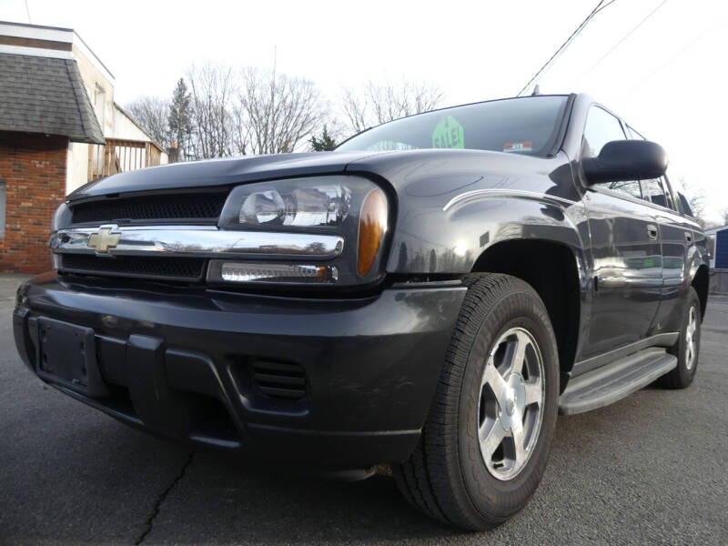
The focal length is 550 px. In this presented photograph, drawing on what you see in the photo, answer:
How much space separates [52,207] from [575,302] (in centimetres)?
1170

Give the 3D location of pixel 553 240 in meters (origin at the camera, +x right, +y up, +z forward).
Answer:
(0.68, 0.12, 1.97)

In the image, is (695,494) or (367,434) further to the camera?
(695,494)

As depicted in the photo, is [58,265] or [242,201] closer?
[242,201]

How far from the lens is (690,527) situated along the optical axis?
1.82 meters

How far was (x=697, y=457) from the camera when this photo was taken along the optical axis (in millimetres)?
2516

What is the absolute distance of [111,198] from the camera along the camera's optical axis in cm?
193

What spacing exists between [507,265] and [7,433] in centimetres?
230

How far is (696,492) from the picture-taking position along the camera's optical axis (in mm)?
2115

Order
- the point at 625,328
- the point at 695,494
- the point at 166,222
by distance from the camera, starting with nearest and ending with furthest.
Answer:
the point at 166,222, the point at 695,494, the point at 625,328

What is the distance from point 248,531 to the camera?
5.47 feet

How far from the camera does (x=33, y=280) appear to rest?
2.15m

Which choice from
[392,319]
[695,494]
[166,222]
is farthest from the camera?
[695,494]

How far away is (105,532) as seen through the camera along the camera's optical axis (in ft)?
5.39

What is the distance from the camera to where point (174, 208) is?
5.70 ft

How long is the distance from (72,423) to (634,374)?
2747 mm

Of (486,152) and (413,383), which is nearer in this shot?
(413,383)

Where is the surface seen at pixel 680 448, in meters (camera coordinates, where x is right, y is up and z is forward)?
(1.52, -0.84, 2.63)

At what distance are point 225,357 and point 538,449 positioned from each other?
1173 mm

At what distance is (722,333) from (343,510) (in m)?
7.84

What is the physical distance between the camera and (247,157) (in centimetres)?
179

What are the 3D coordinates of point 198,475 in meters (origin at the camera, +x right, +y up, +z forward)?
(-0.62, -0.76, 2.07)

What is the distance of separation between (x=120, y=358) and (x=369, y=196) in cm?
83
